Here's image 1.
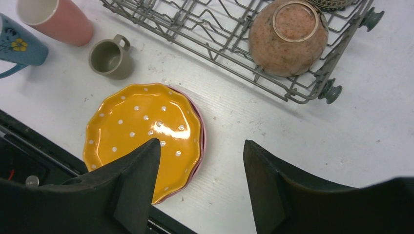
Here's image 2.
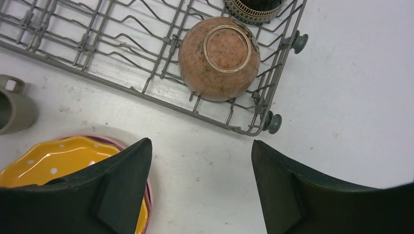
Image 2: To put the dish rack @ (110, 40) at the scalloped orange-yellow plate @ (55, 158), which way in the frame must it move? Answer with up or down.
down
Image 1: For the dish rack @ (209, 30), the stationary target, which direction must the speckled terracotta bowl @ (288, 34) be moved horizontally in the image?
left
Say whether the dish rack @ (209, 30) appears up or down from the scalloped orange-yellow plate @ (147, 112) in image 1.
up
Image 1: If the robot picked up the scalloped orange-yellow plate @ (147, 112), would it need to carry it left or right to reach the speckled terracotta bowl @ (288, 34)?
right
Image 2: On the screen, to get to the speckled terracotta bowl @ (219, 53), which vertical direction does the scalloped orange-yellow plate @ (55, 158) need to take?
up
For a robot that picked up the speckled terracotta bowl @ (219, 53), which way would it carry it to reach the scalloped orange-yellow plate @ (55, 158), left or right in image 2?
left
